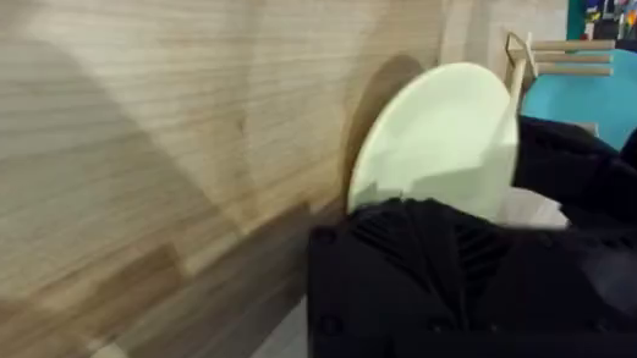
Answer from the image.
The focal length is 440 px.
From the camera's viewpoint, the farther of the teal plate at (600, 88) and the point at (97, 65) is the teal plate at (600, 88).
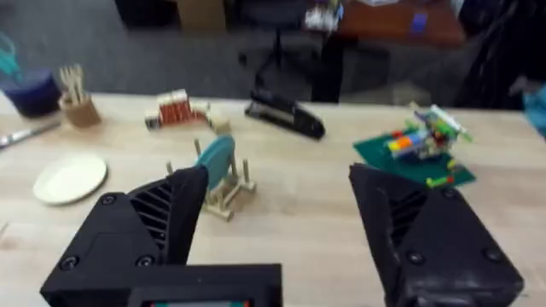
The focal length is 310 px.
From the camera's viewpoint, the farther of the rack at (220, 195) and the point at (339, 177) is the point at (339, 177).
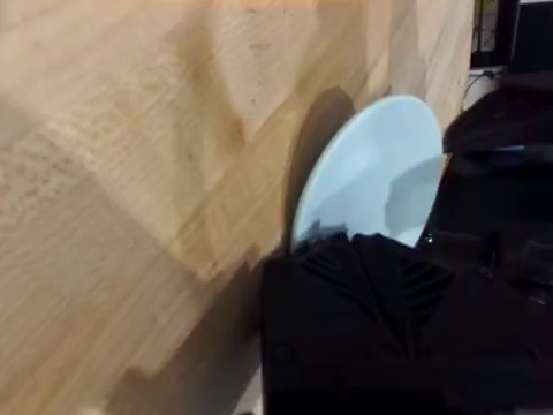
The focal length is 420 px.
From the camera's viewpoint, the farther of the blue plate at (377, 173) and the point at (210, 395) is the blue plate at (377, 173).
